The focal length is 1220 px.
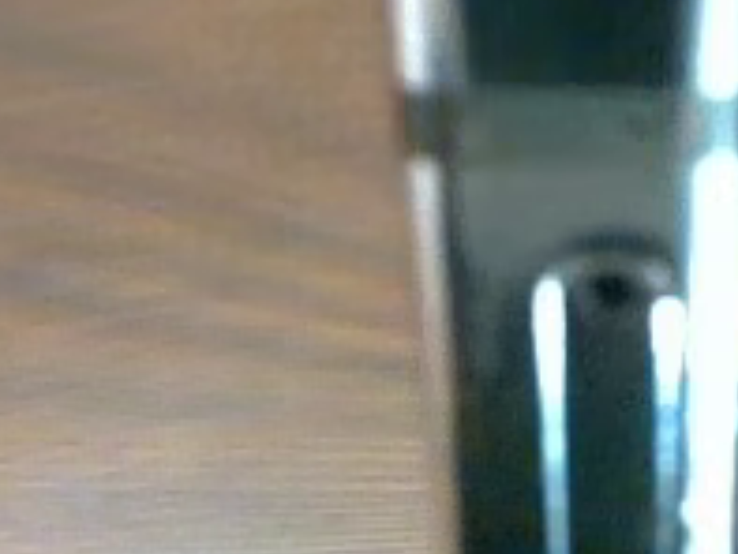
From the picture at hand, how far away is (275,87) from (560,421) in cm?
20.0

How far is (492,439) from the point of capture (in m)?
0.055

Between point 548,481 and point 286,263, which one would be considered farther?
point 286,263

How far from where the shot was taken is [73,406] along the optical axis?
0.218 meters

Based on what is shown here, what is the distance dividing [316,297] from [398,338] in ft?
0.083

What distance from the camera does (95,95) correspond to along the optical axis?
220 mm

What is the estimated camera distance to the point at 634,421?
2.13 inches

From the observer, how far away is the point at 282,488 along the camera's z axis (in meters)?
0.249

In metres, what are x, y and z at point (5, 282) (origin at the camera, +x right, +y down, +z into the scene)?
(-0.055, 0.000, 0.210)

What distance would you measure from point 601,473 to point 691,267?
0.42 inches

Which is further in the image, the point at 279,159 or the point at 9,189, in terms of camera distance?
the point at 279,159

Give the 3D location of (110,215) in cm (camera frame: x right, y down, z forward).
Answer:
(-4.2, -1.1, 22.3)

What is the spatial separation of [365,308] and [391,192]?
0.086 feet

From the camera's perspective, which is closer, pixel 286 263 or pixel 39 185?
pixel 39 185

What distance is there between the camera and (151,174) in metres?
0.228

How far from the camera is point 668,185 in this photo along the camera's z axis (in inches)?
1.95

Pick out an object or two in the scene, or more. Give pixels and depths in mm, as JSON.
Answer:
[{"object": "phone", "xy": [567, 46], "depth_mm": 48}]

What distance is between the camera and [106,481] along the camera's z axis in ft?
0.729
